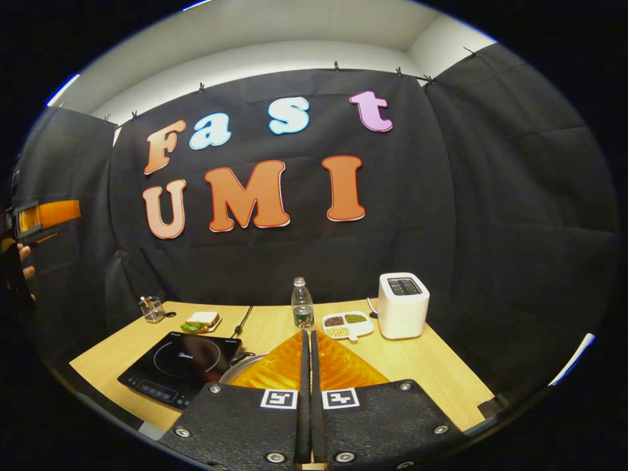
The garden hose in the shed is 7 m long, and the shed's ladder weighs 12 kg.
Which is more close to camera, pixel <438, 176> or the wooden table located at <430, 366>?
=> the wooden table located at <430, 366>
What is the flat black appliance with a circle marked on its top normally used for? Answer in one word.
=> Cooking
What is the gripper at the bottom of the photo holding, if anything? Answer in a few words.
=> Nothing, its jaws are empty.
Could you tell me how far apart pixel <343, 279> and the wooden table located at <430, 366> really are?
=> 555 mm
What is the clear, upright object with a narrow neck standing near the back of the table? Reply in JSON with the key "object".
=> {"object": "bottle"}
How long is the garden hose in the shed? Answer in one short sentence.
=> The garden hose is 7 m long.
